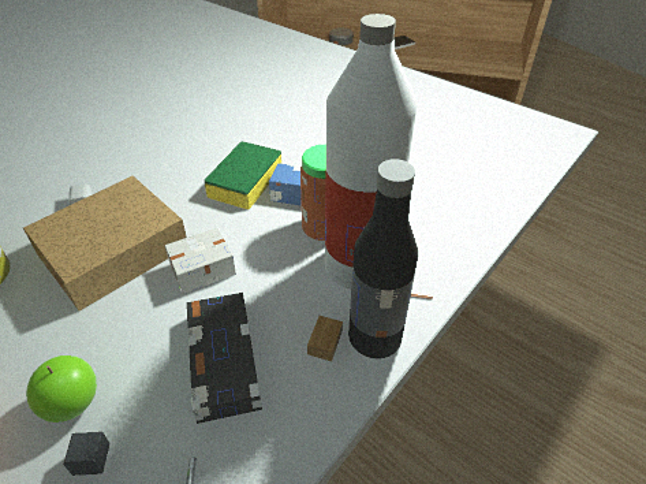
Prompt: For this image, determine the depth of the box at (221, 358). (in centimetres)
Response: ~51.5 cm

Prompt: Depth estimate for the cube at (86, 453), please. (in centimetres)
Response: ~44.6 cm

Prompt: Work out how far the sponge at (242, 175) is from the camera's viewpoint. (in centimetres)
Response: ~72.0 cm

